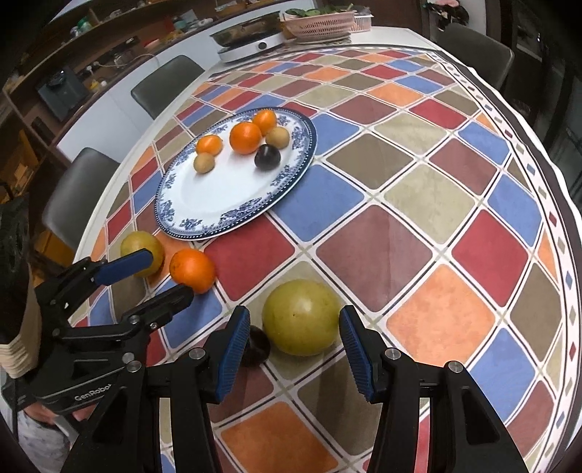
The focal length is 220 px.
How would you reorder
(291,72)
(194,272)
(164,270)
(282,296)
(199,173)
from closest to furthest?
(282,296) → (194,272) → (164,270) → (199,173) → (291,72)

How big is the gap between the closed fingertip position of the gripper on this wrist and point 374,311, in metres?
0.06

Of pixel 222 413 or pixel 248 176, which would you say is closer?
pixel 222 413

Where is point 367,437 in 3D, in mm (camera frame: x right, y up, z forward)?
(49, -124, 104)

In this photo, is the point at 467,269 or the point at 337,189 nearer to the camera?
the point at 467,269

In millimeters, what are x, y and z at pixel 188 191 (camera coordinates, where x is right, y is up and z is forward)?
(-129, 73, 247)

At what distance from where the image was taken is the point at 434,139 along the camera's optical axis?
0.19 m

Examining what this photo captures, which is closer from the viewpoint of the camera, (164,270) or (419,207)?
(419,207)

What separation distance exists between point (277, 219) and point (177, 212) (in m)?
0.12

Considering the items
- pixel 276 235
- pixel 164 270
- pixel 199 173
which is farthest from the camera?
pixel 199 173

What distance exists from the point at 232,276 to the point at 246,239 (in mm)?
35

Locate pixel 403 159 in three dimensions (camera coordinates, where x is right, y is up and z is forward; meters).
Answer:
(0.108, 0.090, 0.190)

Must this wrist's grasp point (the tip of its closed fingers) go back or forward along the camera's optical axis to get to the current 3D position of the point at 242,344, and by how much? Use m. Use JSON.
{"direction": "back", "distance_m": 0.026}

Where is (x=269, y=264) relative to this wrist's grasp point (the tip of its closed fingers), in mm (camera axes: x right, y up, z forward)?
(-21, 26, 49)

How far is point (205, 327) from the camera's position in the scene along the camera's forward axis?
0.555ft

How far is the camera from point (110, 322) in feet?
0.66

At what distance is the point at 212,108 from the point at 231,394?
0.48 metres

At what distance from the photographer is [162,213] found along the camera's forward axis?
0.23m

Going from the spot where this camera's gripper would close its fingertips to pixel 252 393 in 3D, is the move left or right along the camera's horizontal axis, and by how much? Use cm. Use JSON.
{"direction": "left", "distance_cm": 3.1}

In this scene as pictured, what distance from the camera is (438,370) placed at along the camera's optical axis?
0.07 m

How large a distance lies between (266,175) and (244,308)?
15.1 cm

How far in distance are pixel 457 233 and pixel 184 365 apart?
0.20 m

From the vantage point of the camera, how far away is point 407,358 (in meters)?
0.07

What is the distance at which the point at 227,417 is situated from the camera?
5.17 inches

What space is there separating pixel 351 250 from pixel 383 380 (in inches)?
4.32

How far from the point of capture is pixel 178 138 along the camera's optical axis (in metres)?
0.35

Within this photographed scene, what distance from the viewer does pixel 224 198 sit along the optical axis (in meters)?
0.22
